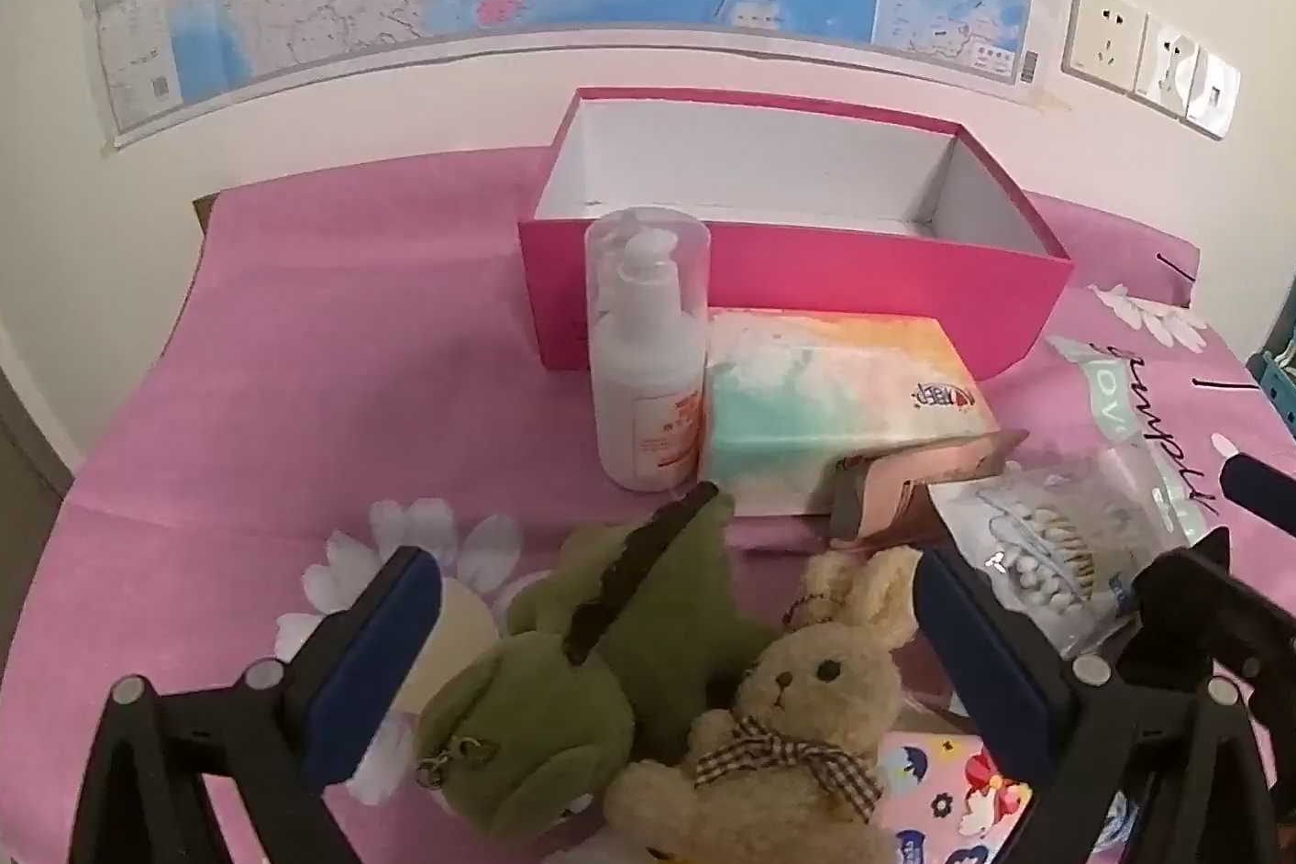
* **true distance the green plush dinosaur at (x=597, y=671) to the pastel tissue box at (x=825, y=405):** 12.5 cm
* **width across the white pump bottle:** 4.3 cm
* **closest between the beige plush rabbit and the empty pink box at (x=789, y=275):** the beige plush rabbit
